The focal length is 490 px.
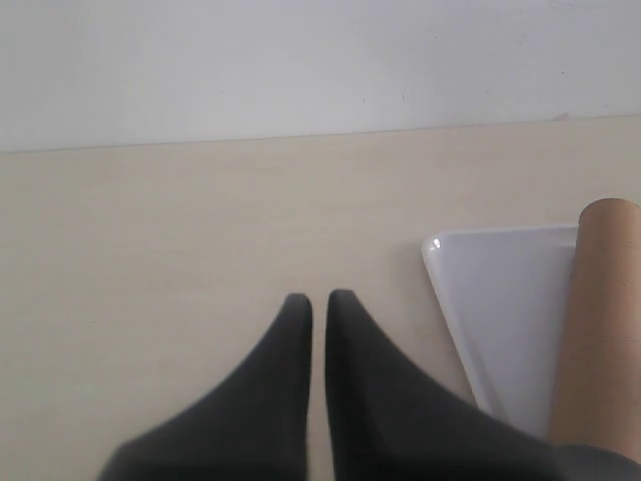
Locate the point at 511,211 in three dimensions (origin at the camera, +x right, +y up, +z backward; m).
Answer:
(0.190, 0.006, -0.489)

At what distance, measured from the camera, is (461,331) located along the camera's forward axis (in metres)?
0.357

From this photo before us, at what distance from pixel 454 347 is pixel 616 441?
0.401 feet

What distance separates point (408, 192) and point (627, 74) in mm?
365

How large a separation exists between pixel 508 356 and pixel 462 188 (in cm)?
23.3

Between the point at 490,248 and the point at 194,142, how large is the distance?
414 mm

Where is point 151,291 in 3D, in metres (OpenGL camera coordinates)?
(-0.139, -0.061, -0.412)

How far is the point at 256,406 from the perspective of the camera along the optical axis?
6.7cm

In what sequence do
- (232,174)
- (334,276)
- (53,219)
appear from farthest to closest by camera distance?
(232,174), (53,219), (334,276)

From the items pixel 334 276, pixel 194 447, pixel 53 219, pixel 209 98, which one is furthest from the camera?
pixel 209 98

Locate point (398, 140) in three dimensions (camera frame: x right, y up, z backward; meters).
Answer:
(0.104, 0.102, -0.646)

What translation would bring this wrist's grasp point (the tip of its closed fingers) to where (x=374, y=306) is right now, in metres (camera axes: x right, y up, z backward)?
(0.042, -0.037, -0.265)

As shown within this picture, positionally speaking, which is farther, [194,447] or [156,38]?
[156,38]

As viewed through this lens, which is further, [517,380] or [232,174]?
[232,174]

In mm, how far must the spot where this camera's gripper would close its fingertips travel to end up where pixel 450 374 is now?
235

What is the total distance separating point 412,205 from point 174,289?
0.808 ft

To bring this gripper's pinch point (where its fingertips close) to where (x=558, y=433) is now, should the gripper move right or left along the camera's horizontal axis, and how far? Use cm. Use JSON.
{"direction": "right", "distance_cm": 12.4}

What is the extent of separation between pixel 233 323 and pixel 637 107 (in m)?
0.623

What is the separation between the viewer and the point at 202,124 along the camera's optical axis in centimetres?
65.2

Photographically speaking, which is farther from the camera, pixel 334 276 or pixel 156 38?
pixel 156 38

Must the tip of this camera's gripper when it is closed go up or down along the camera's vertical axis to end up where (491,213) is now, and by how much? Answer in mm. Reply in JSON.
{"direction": "up", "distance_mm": 36}

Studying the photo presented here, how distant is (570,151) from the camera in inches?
23.36

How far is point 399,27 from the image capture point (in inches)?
23.59

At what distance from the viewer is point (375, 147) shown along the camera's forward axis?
62.9 centimetres

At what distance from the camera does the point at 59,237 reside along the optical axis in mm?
484

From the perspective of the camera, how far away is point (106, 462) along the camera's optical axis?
0.286 metres

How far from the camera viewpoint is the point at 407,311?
378mm
